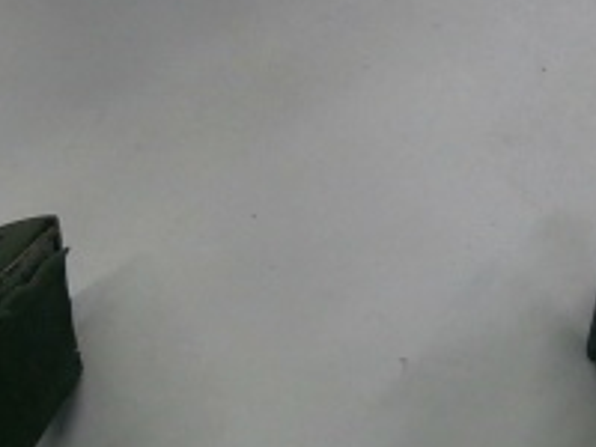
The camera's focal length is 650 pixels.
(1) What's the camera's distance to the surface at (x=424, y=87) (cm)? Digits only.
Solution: 12.7
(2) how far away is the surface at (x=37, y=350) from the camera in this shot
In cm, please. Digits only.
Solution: 7.9
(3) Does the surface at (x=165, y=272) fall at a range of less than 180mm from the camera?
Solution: Yep.
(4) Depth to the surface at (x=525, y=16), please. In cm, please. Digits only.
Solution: 13.7
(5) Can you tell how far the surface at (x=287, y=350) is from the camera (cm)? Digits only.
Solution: 10.0
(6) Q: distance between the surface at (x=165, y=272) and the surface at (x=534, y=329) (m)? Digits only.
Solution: 0.061
